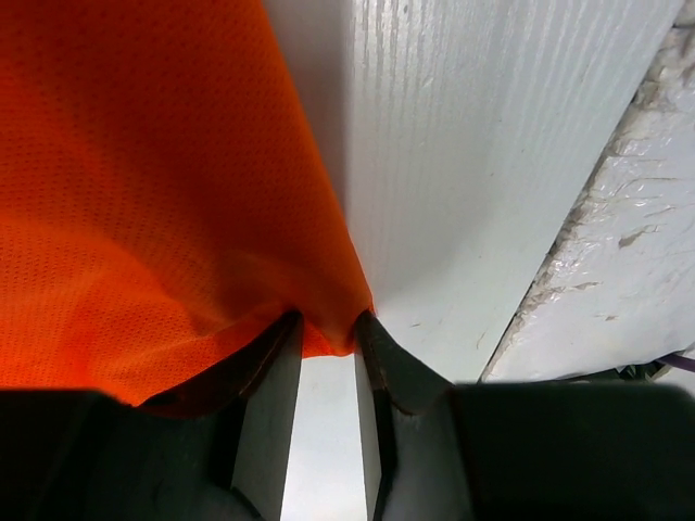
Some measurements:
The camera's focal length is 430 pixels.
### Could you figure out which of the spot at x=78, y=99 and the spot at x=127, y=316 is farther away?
The spot at x=127, y=316 is the more distant one.

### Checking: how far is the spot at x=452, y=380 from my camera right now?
Roughly 20.7 cm.

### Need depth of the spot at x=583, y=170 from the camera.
It's 11.8 cm away.

